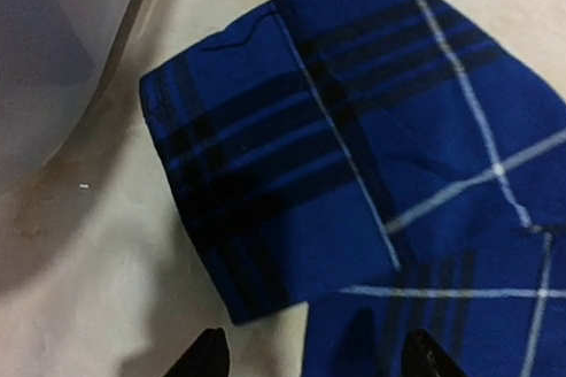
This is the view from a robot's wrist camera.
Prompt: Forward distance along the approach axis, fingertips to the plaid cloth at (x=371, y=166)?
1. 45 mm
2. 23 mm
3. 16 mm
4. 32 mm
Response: 1.

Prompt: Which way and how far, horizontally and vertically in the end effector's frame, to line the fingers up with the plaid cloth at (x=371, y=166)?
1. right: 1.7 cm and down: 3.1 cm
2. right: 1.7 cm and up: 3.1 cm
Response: 2.

